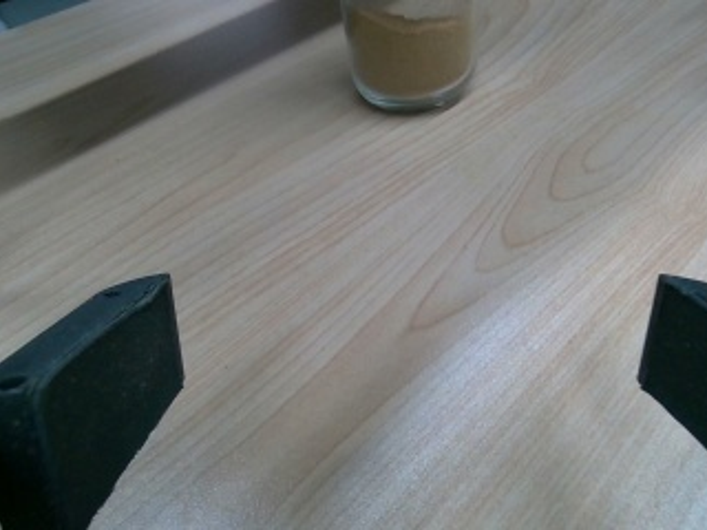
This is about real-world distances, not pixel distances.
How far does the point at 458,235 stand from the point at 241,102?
0.511 feet

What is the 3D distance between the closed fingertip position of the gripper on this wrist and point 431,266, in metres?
0.053

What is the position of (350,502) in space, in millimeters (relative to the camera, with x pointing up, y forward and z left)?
(-57, 115, 1)

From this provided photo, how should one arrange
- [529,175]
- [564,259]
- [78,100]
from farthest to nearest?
1. [78,100]
2. [529,175]
3. [564,259]

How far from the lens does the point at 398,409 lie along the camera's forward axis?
0.426ft

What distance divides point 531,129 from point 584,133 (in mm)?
22

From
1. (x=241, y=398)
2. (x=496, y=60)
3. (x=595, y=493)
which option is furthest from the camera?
(x=496, y=60)

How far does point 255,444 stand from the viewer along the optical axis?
128 mm

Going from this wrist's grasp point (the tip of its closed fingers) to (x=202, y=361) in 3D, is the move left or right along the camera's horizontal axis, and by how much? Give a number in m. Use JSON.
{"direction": "left", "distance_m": 0.058}

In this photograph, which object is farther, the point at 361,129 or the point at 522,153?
the point at 361,129

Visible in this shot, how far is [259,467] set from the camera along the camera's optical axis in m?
0.124

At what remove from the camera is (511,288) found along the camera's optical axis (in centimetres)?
15.3

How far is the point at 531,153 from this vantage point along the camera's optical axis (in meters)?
0.200

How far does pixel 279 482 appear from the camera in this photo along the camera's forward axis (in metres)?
0.120

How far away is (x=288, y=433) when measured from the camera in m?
0.129

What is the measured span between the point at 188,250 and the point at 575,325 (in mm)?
138

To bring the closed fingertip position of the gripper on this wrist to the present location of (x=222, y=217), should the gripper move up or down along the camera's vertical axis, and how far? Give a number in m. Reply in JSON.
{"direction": "up", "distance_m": 0.027}

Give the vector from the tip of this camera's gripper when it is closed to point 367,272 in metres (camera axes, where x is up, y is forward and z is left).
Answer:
(0.005, 0.052, 0.006)

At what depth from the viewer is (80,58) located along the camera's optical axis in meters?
0.345

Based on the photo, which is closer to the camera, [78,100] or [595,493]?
[595,493]

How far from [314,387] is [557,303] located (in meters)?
0.078

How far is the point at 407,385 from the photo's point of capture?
0.440ft

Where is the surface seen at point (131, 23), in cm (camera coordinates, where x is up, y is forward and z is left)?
(19.5, 38.6, 17.8)

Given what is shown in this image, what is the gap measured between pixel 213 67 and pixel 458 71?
0.160 metres

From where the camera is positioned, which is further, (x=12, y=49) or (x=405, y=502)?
(x=12, y=49)

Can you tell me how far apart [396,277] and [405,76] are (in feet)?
0.367

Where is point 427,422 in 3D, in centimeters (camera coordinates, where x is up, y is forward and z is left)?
(-4.2, 12.6, -2.0)
